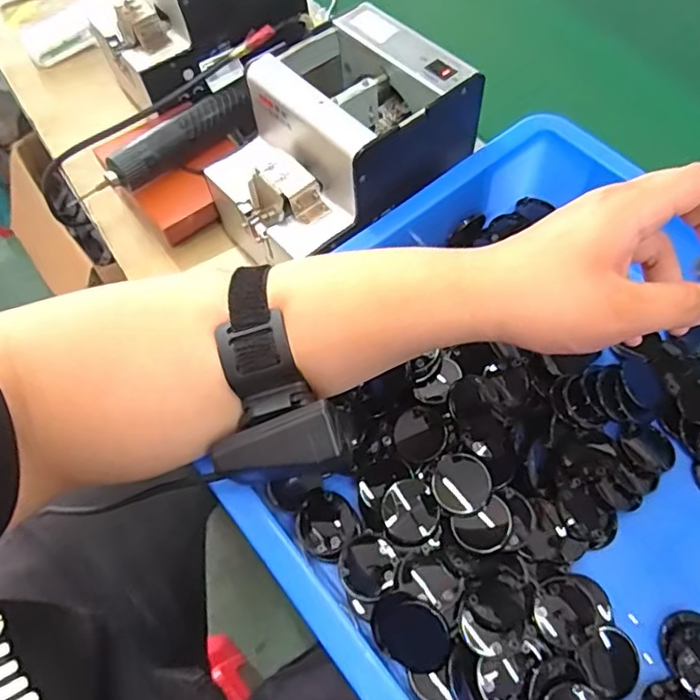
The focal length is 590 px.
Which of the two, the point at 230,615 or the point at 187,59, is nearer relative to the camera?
the point at 187,59

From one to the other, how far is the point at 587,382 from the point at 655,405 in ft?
0.17

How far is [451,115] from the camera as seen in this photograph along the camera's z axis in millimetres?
424

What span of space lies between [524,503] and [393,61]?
0.33 metres

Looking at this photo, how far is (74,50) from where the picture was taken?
2.167 feet

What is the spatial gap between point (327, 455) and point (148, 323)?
117mm

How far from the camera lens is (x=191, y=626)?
571mm

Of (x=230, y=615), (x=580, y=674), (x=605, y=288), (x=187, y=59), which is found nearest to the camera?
(x=605, y=288)

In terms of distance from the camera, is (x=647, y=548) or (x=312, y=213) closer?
(x=647, y=548)

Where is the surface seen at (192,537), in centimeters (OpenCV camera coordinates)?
(-16.1, 19.1, 62.9)

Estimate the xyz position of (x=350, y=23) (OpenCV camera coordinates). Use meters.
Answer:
(0.001, -0.253, 0.437)

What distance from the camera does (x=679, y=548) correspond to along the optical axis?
0.37 m

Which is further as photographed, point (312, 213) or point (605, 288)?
point (312, 213)

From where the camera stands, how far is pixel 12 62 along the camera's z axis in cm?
66.4

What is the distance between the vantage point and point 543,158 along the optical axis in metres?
0.47

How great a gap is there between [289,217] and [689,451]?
326mm

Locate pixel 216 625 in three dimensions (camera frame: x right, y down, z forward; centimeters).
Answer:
(-22.3, 46.3, 103.8)

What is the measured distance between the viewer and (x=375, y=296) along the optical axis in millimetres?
291

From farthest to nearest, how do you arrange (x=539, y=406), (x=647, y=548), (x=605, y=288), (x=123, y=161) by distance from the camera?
(x=123, y=161), (x=539, y=406), (x=647, y=548), (x=605, y=288)

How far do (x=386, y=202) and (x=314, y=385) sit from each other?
0.20 meters

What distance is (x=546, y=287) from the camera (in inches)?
10.72

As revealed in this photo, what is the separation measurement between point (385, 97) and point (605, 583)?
388mm

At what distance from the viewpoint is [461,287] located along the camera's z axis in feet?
0.93
